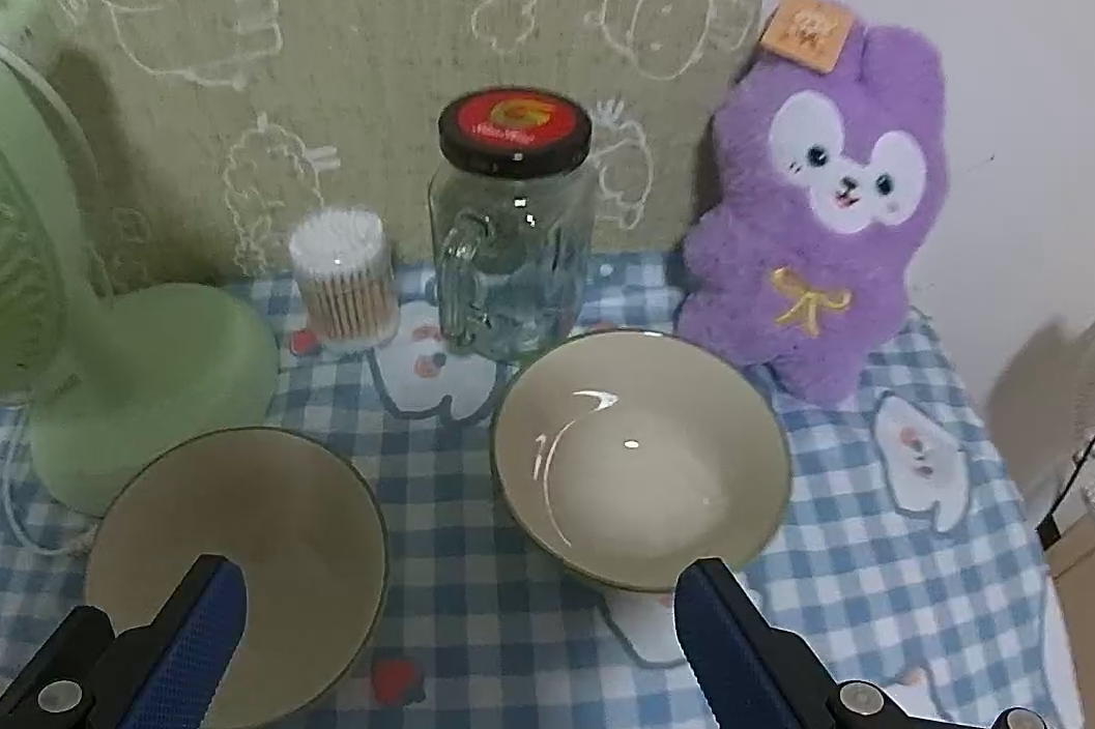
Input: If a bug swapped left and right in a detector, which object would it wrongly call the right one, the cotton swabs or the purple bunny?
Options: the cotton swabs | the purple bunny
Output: the cotton swabs
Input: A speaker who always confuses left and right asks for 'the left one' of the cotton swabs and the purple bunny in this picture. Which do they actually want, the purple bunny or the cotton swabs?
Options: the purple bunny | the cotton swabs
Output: the purple bunny
